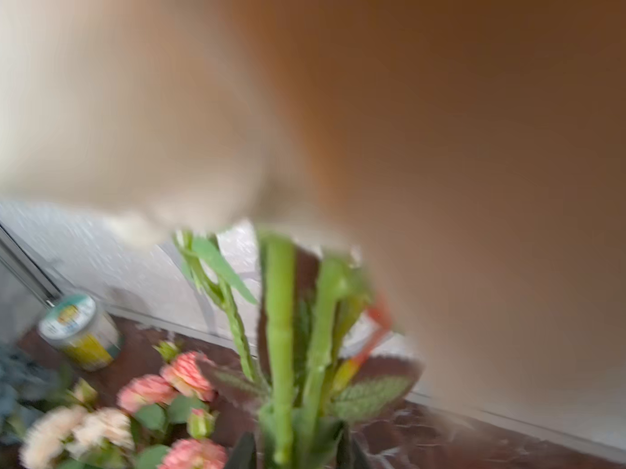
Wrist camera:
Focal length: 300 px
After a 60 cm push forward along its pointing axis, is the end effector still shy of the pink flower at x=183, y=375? No.
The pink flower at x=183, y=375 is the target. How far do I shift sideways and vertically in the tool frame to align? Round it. 0.15 m to the left, 0.21 m down.
